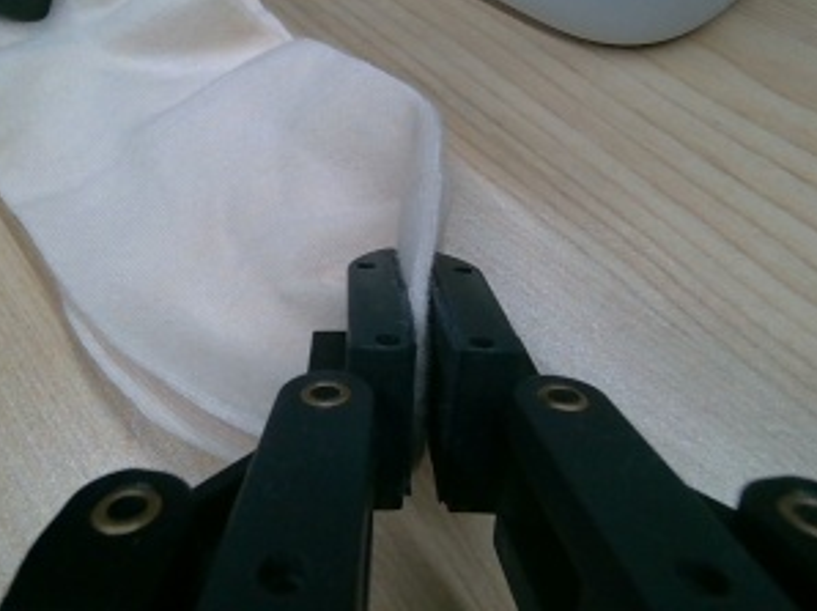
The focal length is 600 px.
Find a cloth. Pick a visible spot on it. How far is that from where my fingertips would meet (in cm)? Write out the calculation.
Where the fingertips would meet: at (408, 316), depth ≈ 11.2 cm
Cloth: at (209, 154), depth ≈ 12.4 cm
Forward = object depth - fingertip depth = 12.4 - 11.2 = 1.2 cm
Right of the fingertips ≈ -4.0 cm
Down from the fingertips ≈ -3.3 cm
Distance = sqrt(forward^2 + right^2 + down^2) = sqrt(1.2^2 + (-4.0)^2 + (-3.3)^2) = 5.3 cm
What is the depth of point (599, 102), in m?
0.14
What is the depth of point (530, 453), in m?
0.06
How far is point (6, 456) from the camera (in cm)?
11.2
